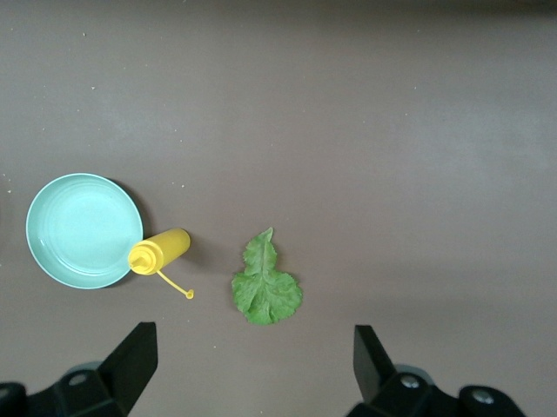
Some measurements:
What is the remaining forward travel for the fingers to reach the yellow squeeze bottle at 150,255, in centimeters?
27.7 cm.
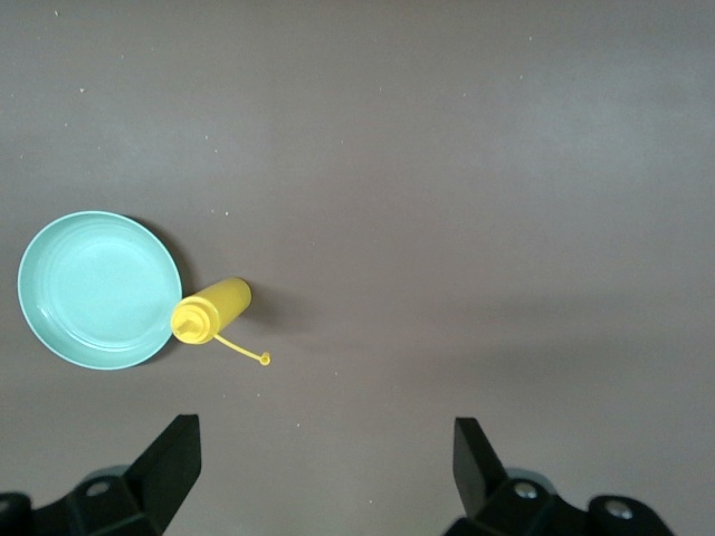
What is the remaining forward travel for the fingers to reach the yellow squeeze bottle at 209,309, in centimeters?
25.4 cm.
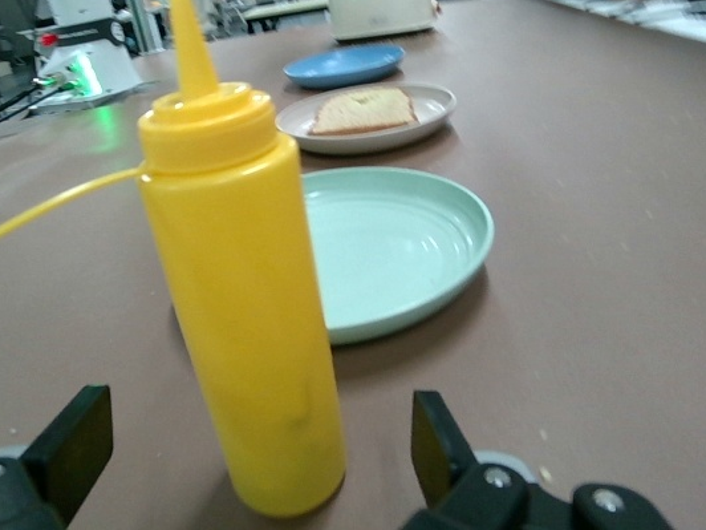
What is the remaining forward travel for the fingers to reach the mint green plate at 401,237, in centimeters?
18.5 cm.
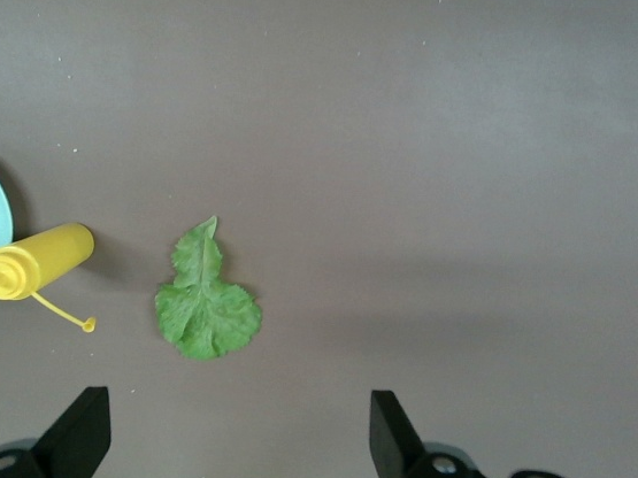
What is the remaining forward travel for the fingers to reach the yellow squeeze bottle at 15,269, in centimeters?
19.9 cm.
